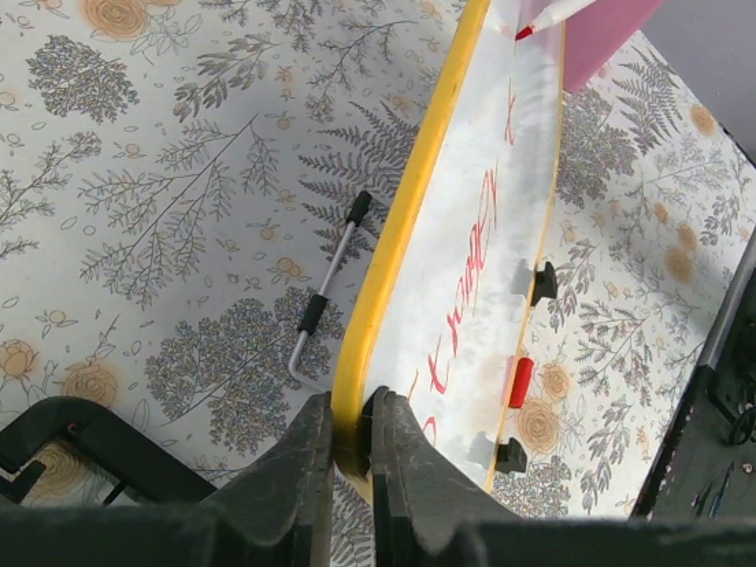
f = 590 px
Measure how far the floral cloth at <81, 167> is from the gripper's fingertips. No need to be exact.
Estimated at 29 cm.
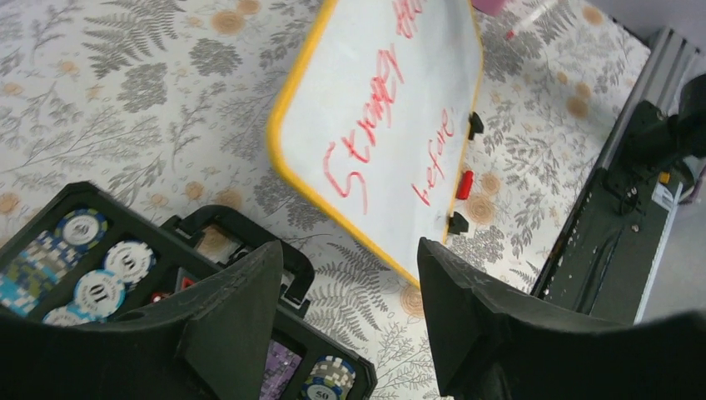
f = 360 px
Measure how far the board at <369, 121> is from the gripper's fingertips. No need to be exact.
Estimated at 14 cm.
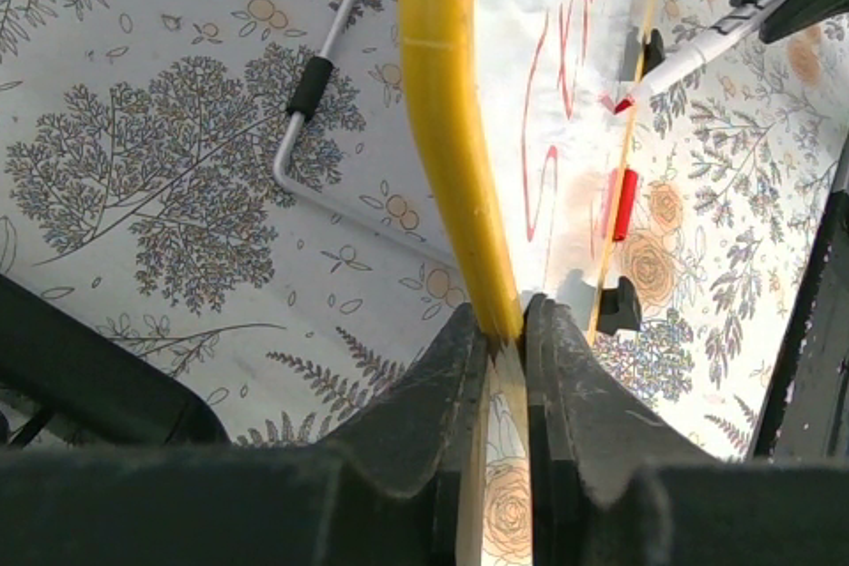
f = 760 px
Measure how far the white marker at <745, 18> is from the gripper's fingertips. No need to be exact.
Estimated at 16 cm.
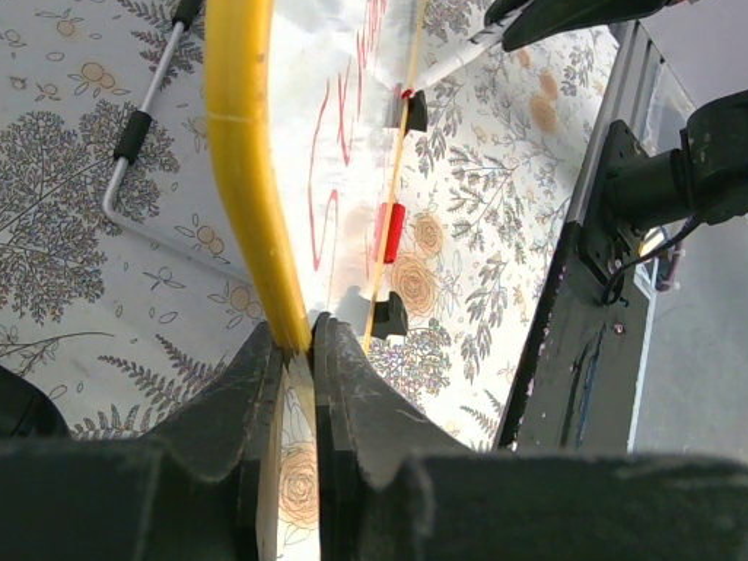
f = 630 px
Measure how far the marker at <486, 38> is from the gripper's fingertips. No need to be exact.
Estimated at 23 cm.
